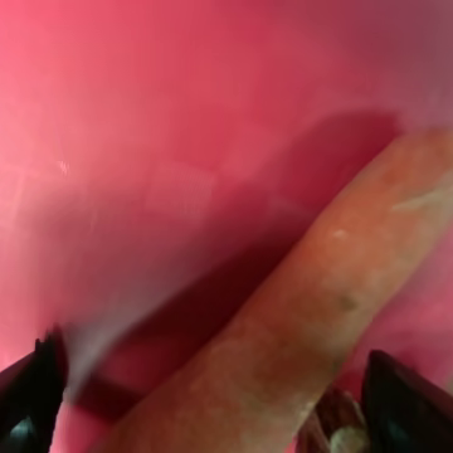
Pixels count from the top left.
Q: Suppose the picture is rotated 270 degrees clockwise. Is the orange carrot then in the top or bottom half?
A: Top
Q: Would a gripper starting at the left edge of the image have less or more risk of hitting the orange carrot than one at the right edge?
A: Less
